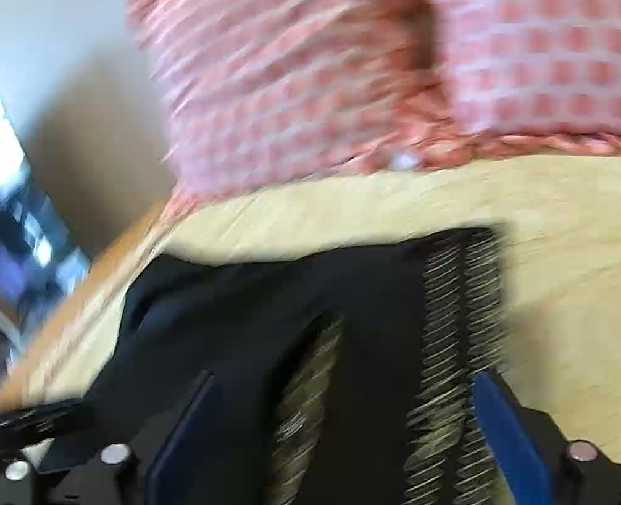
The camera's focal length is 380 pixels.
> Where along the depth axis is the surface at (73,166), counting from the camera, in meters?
Approximately 1.014 meters.
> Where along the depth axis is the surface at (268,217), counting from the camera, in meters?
Approximately 0.497 meters.
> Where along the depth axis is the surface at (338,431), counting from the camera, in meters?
Approximately 0.186 meters.
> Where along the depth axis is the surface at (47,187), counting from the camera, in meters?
Approximately 1.136 meters.
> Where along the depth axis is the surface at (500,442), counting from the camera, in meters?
Approximately 0.084 meters.
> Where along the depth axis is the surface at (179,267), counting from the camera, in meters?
Approximately 0.349 meters.
